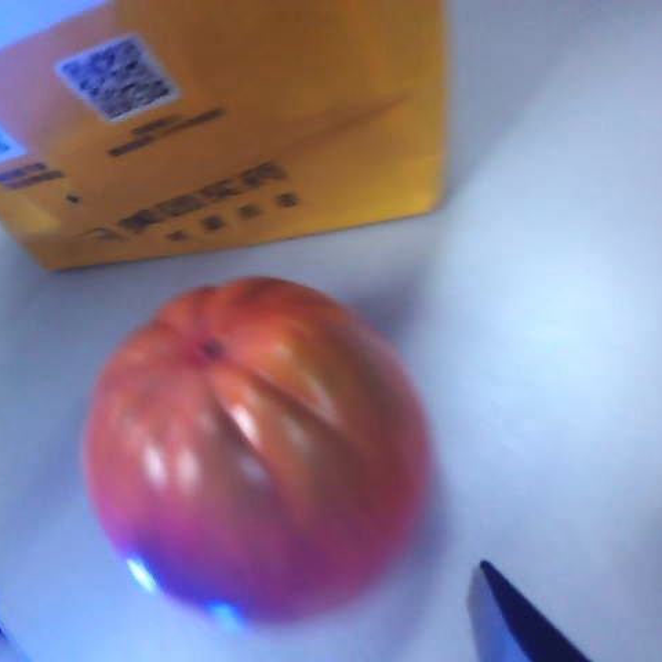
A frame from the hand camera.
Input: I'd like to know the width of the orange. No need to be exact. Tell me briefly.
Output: For the orange, the width is 3 inches.
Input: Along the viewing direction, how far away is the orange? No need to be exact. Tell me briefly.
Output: The orange lies at roughly 4 inches from the camera.
